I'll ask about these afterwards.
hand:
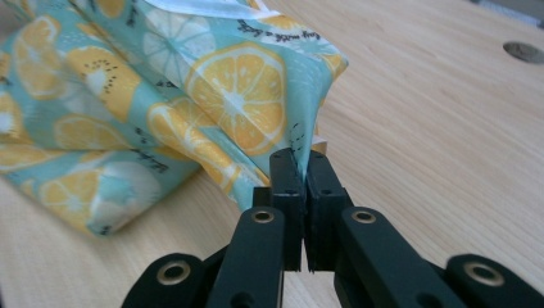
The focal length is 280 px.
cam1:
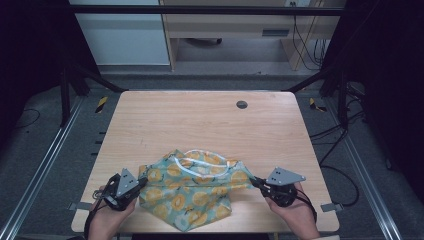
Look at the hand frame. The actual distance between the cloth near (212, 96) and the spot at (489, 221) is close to 19.6 cm.
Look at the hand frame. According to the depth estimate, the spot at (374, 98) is 25.9 cm from the camera.
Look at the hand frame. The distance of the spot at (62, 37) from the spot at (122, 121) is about 6.5 cm.
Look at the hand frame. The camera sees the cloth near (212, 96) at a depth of 14.1 cm.
